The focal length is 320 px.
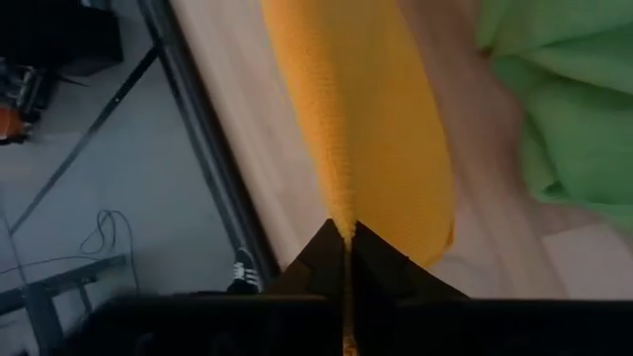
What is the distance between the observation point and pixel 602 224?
0.693ft

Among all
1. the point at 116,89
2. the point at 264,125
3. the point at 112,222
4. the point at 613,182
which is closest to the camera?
the point at 613,182

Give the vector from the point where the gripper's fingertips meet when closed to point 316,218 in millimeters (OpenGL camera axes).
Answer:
(-13, -20, -226)

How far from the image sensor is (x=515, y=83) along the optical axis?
0.216m

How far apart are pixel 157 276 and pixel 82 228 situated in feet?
3.237

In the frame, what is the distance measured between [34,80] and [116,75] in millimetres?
762

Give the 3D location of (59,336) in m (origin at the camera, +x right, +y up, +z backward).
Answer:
(-1.535, -0.923, -1.879)

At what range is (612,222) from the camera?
0.684 ft

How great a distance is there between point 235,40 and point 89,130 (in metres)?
2.489

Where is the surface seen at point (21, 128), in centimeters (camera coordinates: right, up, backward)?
(-248.8, 44.3, -265.0)

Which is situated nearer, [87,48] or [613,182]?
[613,182]

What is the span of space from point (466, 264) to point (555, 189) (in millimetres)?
90

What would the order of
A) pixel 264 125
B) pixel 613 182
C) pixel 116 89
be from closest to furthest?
pixel 613 182 < pixel 264 125 < pixel 116 89

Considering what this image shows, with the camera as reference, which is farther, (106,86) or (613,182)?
(106,86)

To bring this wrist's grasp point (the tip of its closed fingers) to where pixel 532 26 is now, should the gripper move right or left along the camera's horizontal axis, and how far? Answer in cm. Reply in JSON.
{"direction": "right", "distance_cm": 11.3}

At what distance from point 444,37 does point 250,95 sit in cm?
20.9

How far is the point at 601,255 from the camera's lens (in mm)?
214

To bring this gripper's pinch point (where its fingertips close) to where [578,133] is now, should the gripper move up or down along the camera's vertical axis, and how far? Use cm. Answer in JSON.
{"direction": "up", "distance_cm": 4.8}

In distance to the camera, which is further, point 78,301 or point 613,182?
point 78,301

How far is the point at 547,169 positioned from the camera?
204mm

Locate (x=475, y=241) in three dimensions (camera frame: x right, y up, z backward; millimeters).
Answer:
(126, -49, -256)

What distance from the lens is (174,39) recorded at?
39.7cm

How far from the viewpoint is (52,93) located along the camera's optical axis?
247.7 cm

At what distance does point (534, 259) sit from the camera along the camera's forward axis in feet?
0.772

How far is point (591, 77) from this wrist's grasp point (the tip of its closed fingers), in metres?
0.176

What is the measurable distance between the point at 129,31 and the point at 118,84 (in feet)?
1.135

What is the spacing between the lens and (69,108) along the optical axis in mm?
2389
